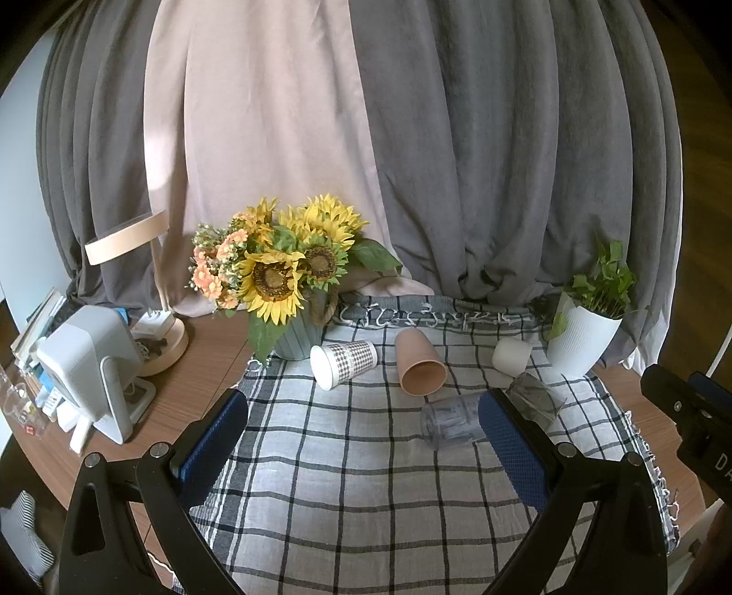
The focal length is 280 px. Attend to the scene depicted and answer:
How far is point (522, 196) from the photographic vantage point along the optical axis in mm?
413

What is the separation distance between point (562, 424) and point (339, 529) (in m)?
0.377

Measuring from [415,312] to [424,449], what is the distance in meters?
0.305

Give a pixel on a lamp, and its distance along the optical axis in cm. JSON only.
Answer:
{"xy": [177, 345], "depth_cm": 48.0}

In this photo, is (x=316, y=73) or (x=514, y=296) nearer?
(x=316, y=73)

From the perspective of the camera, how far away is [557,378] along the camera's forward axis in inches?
17.38

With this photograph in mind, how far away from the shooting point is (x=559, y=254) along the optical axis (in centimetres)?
51.2

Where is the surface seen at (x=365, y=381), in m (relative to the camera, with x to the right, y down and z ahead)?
(0.006, 0.118, 0.460)

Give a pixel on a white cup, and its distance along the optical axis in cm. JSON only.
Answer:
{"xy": [511, 356], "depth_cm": 43.4}

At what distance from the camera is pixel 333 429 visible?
37.8 centimetres

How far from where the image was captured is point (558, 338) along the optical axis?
0.444m

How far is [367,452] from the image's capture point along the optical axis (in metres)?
0.345

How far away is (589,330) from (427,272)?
0.373 m

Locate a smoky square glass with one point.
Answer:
(535, 397)

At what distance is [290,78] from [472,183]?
1.248 ft

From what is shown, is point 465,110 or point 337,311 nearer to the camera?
point 465,110

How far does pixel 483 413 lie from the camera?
0.332ft

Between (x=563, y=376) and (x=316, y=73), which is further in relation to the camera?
(x=563, y=376)

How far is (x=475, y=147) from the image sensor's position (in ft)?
1.300

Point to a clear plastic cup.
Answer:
(451, 424)

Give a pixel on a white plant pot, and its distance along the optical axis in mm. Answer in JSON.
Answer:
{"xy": [583, 339], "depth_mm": 387}

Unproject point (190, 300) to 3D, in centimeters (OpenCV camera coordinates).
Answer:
(-44.4, -2.7, 63.1)

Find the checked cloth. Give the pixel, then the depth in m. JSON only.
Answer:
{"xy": [348, 481], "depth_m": 0.308}
